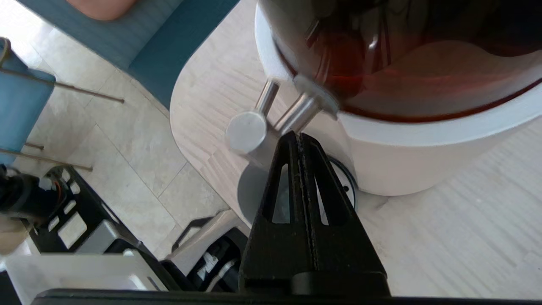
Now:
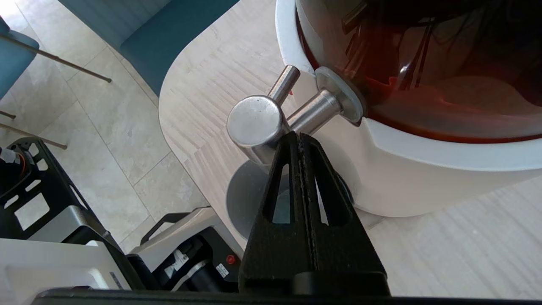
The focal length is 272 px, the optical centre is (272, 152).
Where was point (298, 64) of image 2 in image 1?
[278, 73]
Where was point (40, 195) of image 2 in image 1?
[77, 215]
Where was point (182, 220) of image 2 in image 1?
[207, 224]
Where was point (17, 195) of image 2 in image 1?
[57, 219]
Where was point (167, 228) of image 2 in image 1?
[194, 234]
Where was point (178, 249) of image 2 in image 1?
[207, 252]
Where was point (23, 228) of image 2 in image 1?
[67, 246]
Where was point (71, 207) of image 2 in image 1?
[105, 223]
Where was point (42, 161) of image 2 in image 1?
[75, 185]
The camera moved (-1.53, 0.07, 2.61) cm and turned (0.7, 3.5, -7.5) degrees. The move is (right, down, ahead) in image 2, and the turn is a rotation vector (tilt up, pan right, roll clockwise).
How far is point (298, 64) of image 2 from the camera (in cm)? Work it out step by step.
In image 1: (278, 73)
Lens distortion: small
Without the rotation = (278, 73) rotated by (-0.7, -3.5, 7.5) degrees = (271, 77)
Disparity in x = 271 - 298 = -27 px
Pixels from centre = 271 - 272 = -1 px
Depth = (focal length * move right - pixels from centre * move ahead) / disparity = (272 * (-1.53) - (-1) * 2.61) / (-27) = (-416.16 - (-2.61)) / (-27) = -413.55 / (-27) = 15.3 cm
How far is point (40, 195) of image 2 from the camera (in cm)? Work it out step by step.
In image 1: (77, 215)
Lens distortion: small
Without the rotation = (77, 215) rotated by (-0.7, -3.5, 7.5) degrees = (43, 193)
Disparity in x = 43 - 40 = 3 px, too small to triangulate
Depth by eye ~ 53.2 cm
